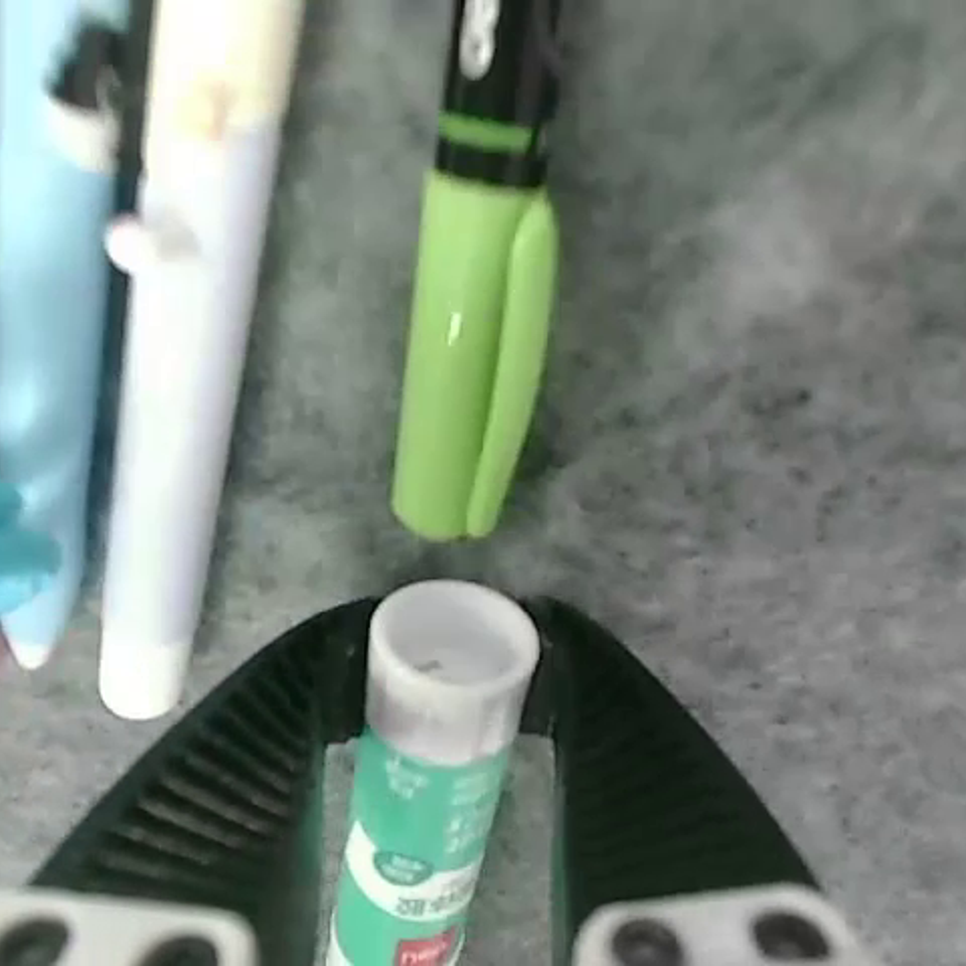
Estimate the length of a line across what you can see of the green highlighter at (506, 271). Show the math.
Physical span ≈ 1.4 cm
Edges: (416, 261), (556, 277)
Apparent span = √((556 - 416)² + (277 - 261)²) = 141 px
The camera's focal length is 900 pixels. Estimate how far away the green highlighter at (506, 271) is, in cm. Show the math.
Distance = focal length · physical span / apparent span = 900 · 1.4 / 141 = 8.9 cm
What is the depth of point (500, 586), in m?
0.118
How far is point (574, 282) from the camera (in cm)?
9.9
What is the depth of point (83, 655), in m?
0.129
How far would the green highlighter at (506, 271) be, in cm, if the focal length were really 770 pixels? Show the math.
Distance = focal length · physical span / apparent span = 770 · 1.4 / 141 = 7.6 cm
